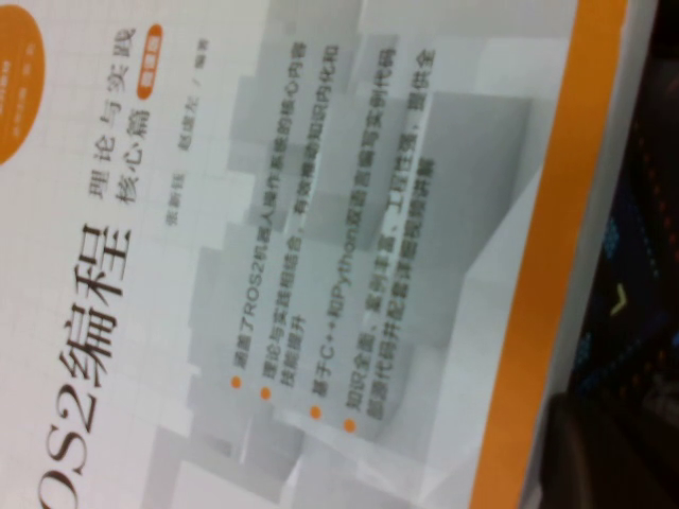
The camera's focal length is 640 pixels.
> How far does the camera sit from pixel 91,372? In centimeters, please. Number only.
16.9
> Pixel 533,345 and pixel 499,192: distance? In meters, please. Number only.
0.028
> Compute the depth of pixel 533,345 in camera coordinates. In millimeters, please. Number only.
113
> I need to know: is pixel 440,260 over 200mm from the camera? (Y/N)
N
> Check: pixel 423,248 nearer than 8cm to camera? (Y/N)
N
